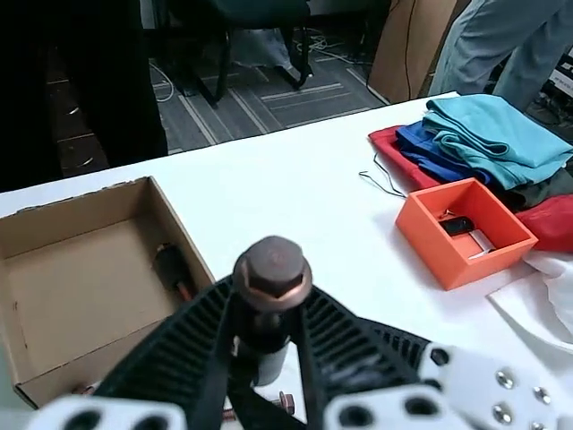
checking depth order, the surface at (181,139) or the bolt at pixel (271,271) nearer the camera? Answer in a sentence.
Looking at the surface at (181,139) and the bolt at pixel (271,271), what sits nearer the lens is the bolt at pixel (271,271).
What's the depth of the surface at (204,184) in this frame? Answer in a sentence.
The z-distance from the camera to the surface at (204,184) is 49.1 centimetres.
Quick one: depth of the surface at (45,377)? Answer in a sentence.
The z-distance from the camera to the surface at (45,377) is 29.1 centimetres.
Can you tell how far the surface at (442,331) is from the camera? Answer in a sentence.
The surface at (442,331) appears at a camera distance of 40.0 centimetres.
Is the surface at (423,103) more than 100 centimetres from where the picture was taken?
no
